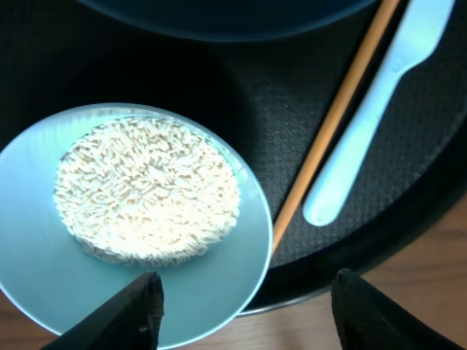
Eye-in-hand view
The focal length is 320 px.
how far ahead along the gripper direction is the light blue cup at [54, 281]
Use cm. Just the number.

4.3

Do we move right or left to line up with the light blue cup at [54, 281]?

left

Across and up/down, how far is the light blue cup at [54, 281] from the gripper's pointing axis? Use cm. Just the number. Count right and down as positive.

[-9.3, 4.1]

